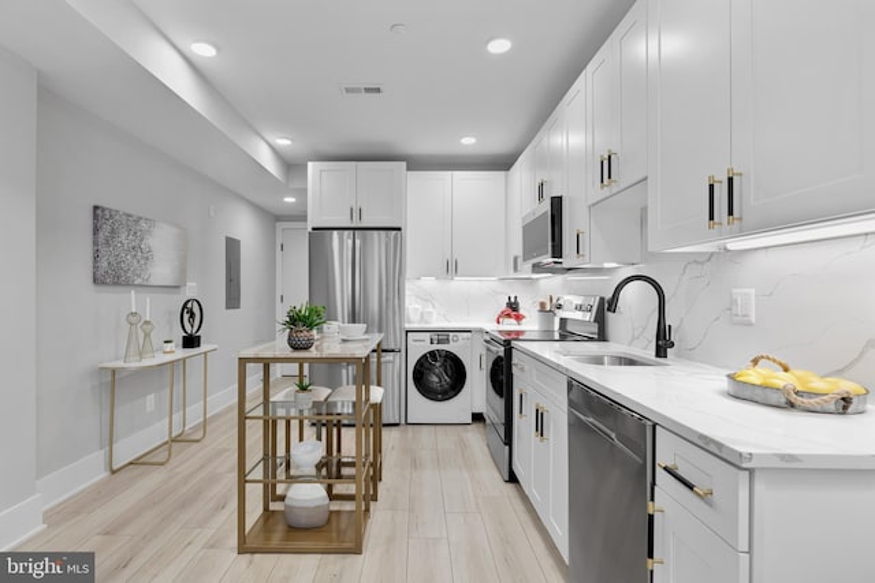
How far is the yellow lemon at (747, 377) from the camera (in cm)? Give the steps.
Opposite edges: (731, 374), (762, 379)
True size: about 8.6 cm
Size in the image = sqrt((762 - 731)^2 + (379 - 374)^2) = 31 px
Focal length: about 470 px
Distance = focal length * true size / size in the image = 470 * 8.6 / 31 = 130.4 cm
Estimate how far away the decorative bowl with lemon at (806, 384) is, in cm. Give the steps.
Opposite edges: (726, 375), (866, 408)
True size: about 36.3 cm
Size in the image = sqrt((866 - 726)^2 + (408 - 375)^2) = 144 px
Distance = focal length * true size / size in the image = 470 * 36.3 / 144 = 118.5 cm
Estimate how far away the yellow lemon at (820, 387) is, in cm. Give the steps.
Opposite edges: (799, 384), (839, 388)
True size: about 10.1 cm
Size in the image = sqrt((839 - 799)^2 + (388 - 384)^2) = 40 px
Distance = focal length * true size / size in the image = 470 * 10.1 / 40 = 118.7 cm
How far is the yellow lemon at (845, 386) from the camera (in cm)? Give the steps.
Opposite edges: (828, 384), (866, 389)
True size: about 9.6 cm
Size in the image = sqrt((866 - 828)^2 + (389 - 384)^2) = 38 px
Distance = focal length * true size / size in the image = 470 * 9.6 / 38 = 118.7 cm
